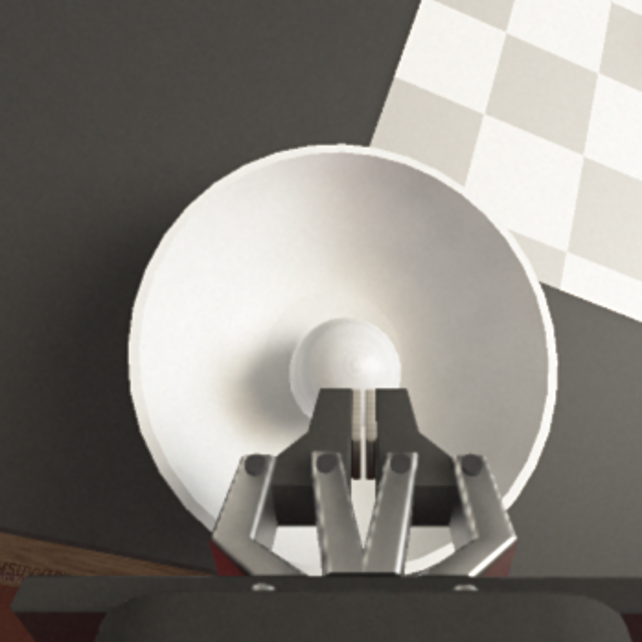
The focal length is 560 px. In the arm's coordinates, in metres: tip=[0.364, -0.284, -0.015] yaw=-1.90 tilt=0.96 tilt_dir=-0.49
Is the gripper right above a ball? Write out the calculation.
Ball: pixel (343, 361)
Where the gripper would land if lowered straight down: (331, 419)
Error right in the picture ≈ 0.001 m
Error up in the picture ≈ 0.018 m
Picture right, in the arm's axes = (cos(yaw), sin(yaw)) = (cos(-1.90), sin(-1.90)) = (-0.323, -0.946)
Picture up, in the arm's axes = (-sin(yaw), cos(yaw)) = (0.946, -0.323)
Move = error right × picture right + error up × picture up = 0.001 × (-0.323, -0.946) + 0.018 × (0.946, -0.323) = (0.017, -0.007) m
Goal = tip + move = (0.364, -0.284) + (0.017, -0.007) = (0.381, -0.291) m
Length of the move = √(0.017² + (-0.007)²) = 0.018 m
Lined up (within 0.02 m)? 0.018 < 0.02, so yes
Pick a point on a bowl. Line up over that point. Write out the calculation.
Bowl: pixel (311, 269)
Where the gripper would land if lowered straight down: (331, 419)
Error right in the picture ≈ -0.005 m
Error up in the picture ≈ 0.062 m
Picture right, in the arm's axes = (cos(yaw), sin(yaw)) = (cos(-1.90), sin(-1.90)) = (-0.323, -0.946)
Picture up, in the arm's axes = (-sin(yaw), cos(yaw)) = (0.946, -0.323)
Move = error right × picture right + error up × picture up = -0.005 × (-0.323, -0.946) + 0.062 × (0.946, -0.323) = (0.060, -0.015) m
Goal = tip + move = (0.364, -0.284) + (0.060, -0.015) = (0.424, -0.299) m
Length of the move = √(0.060² + (-0.015)²) = 0.062 m
Lined up before moving (within 0.02 m)? 0.062 ≥ 0.02, so no
